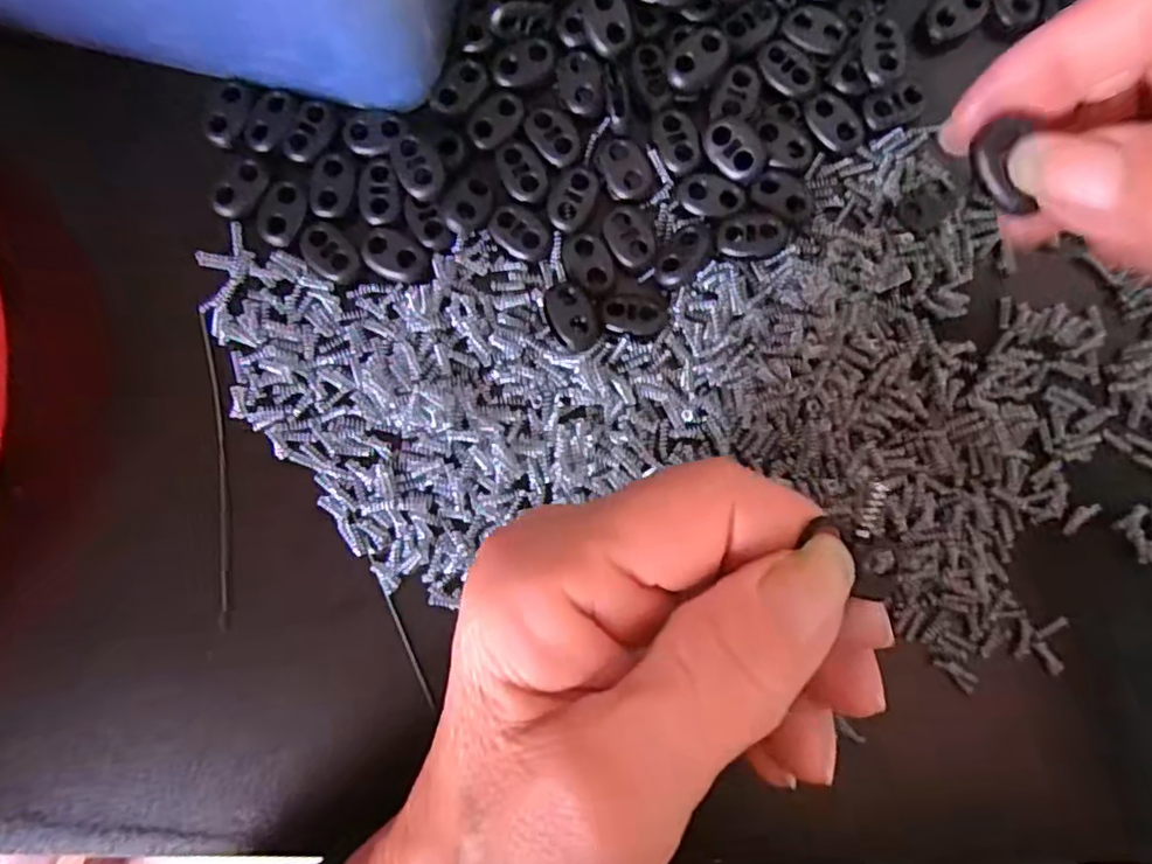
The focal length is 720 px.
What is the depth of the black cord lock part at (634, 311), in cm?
22.4
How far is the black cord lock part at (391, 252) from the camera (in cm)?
22.9
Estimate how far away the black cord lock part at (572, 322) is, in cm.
22.3
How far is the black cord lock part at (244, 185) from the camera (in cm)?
23.2
